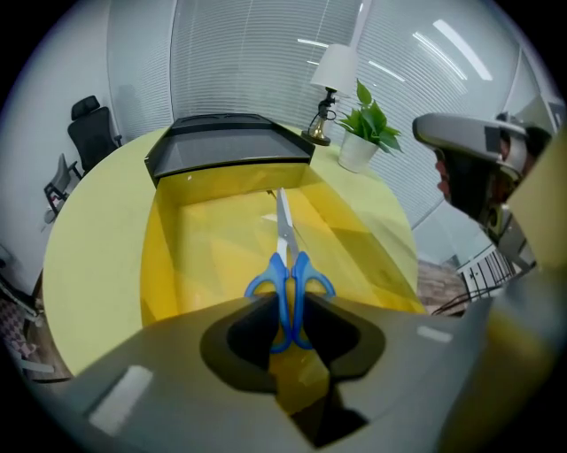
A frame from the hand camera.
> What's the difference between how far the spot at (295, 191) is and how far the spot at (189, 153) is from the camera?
7.4 cm
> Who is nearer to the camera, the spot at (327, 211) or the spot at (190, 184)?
the spot at (190, 184)
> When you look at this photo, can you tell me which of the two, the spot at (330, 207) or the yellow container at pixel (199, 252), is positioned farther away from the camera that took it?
the spot at (330, 207)
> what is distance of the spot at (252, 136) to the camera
20.5 cm
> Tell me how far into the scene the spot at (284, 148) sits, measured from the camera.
18.7 cm
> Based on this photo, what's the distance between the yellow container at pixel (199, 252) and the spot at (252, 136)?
20.4 cm
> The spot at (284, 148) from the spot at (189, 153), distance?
13.6 cm
